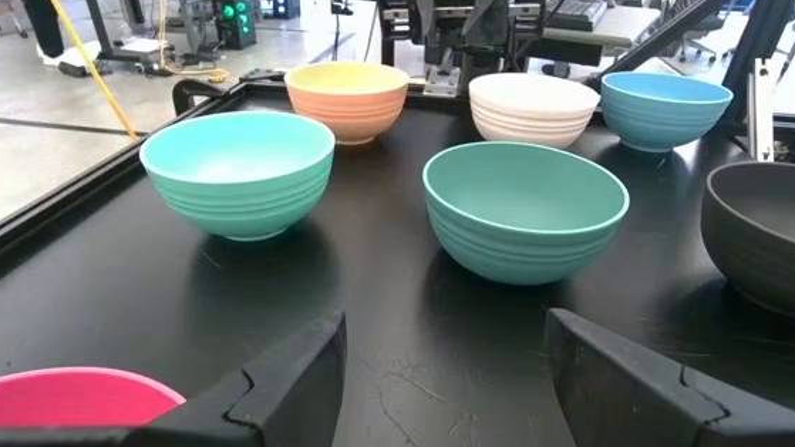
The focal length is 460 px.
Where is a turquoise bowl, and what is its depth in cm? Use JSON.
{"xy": [526, 204], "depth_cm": 41.0}
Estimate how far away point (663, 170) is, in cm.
54.1
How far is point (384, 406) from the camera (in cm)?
26.1
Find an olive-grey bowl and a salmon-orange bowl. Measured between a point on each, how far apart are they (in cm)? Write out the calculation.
Olive-grey bowl: at (780, 207), depth ≈ 37.8 cm
Salmon-orange bowl: at (363, 104), depth ≈ 50.8 cm
Gap across the image ≈ 37.9 cm
Depth gap = 50.8 - 37.8 = 13.0 cm
Distance = sqrt(gap across the image^2 + depth gap^2) = sqrt(37.9^2 + 13.0^2) = 40.1 cm
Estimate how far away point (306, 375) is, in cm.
7.5
